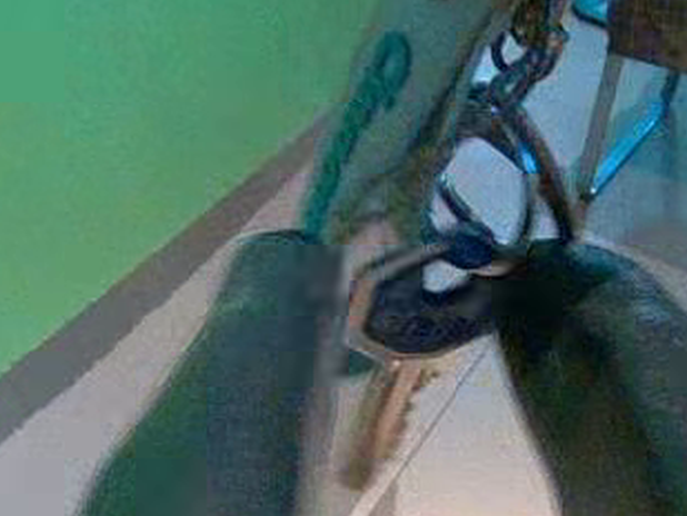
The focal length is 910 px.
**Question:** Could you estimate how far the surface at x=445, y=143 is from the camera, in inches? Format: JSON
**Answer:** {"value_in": 3.9}

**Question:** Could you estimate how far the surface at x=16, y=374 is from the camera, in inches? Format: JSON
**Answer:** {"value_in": 16.5}

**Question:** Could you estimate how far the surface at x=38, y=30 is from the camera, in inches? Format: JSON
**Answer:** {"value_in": 13.8}

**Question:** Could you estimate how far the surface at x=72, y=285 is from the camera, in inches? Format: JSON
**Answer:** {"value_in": 16.8}

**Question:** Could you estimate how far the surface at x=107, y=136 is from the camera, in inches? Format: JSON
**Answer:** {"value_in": 16.0}

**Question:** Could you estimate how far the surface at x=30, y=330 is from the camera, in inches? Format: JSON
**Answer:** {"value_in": 16.3}

